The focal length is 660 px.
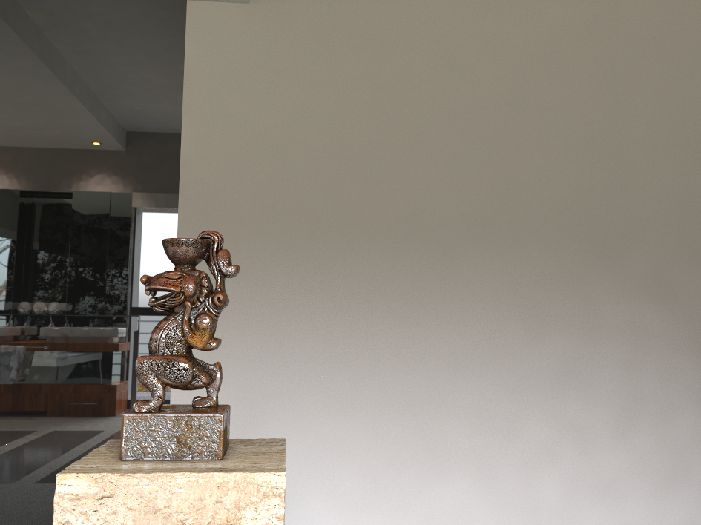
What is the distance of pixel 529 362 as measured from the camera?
284 cm

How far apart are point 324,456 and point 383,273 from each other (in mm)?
796

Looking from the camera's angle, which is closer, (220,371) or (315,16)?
(220,371)

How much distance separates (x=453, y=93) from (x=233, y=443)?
84.3 inches

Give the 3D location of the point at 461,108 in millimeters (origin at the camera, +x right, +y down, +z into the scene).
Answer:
(491, -684, 2914)

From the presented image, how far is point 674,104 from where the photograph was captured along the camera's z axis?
3012mm

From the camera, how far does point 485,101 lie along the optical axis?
293 cm

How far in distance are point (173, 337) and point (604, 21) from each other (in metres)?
2.72

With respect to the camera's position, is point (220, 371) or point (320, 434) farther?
point (320, 434)

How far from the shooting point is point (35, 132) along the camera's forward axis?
108 inches

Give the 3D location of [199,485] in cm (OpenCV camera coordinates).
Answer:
(-22, 32, 96)

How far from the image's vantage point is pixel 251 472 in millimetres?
968

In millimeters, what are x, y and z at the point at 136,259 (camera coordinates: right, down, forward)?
(-885, -14, 2723)

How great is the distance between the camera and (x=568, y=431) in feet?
9.26

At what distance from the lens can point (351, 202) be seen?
2.83 metres

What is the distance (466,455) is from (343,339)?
0.71m

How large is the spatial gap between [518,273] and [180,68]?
1.71 metres

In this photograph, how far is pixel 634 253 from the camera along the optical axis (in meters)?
2.93

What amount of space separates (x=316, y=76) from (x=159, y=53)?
68 cm

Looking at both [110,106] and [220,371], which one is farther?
[110,106]

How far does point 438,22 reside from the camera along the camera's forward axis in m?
2.94
